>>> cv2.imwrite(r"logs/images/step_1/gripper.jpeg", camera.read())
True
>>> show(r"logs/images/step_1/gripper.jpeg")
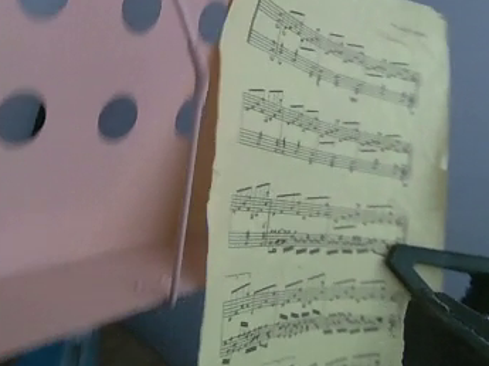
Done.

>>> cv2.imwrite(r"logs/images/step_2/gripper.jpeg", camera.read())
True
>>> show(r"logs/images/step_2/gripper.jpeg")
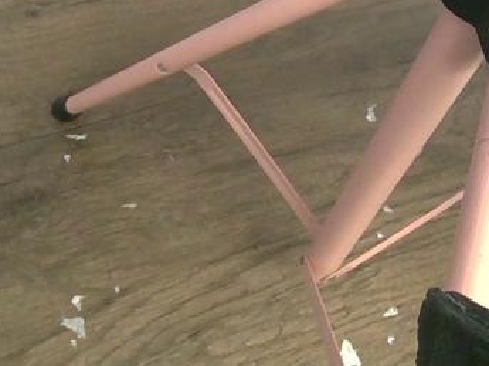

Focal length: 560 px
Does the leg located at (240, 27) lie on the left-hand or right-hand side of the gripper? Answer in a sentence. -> I'd say right.
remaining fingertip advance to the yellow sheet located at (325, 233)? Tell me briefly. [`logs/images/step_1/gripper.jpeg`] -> 7.0 in forward.
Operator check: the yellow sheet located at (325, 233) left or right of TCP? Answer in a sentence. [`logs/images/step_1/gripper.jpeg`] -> I'd say right.
